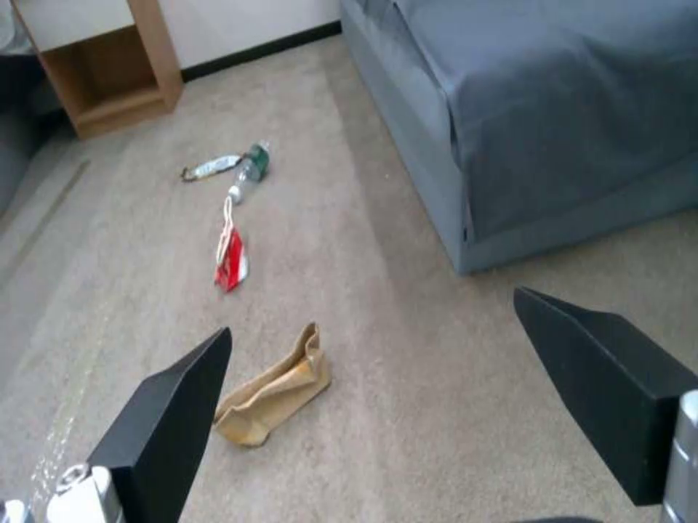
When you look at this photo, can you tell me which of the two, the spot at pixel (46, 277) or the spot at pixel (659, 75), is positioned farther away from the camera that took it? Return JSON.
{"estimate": "spot at pixel (46, 277)"}

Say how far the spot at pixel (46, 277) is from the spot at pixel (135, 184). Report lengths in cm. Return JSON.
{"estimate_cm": 33.2}

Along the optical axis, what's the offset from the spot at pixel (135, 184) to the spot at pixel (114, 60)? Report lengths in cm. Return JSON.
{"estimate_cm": 43.8}

